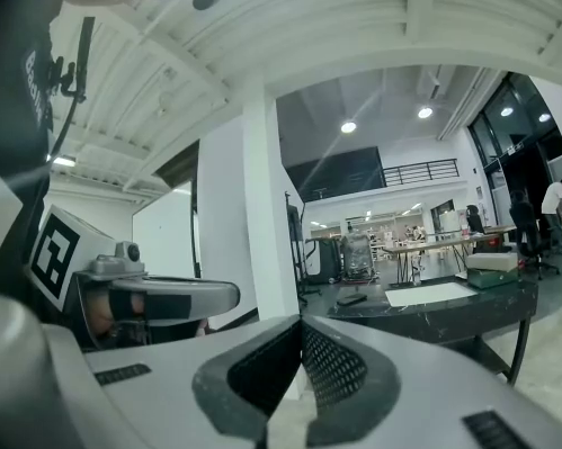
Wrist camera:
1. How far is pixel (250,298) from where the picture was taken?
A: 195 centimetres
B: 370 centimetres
A
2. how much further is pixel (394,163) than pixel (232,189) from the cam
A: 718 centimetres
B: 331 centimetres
B
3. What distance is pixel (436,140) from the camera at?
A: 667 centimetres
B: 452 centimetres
B
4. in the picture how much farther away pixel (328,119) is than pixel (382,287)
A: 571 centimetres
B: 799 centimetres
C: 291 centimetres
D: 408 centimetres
D
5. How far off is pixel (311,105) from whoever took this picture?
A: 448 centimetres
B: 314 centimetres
A
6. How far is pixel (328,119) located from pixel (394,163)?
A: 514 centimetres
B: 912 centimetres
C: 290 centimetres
C
